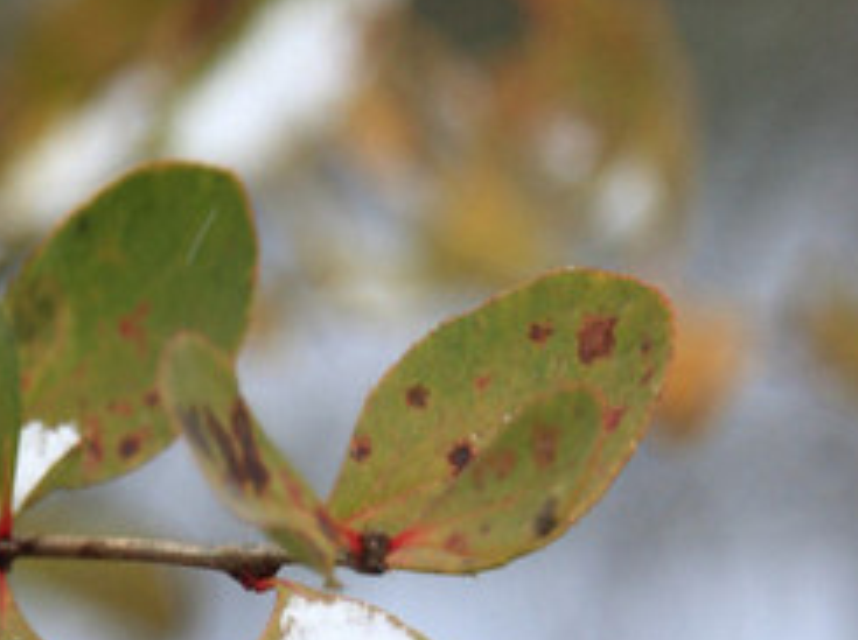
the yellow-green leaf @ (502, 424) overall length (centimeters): 3
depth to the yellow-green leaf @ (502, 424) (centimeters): 19
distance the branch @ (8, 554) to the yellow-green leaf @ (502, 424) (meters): 0.04
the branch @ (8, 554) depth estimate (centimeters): 20
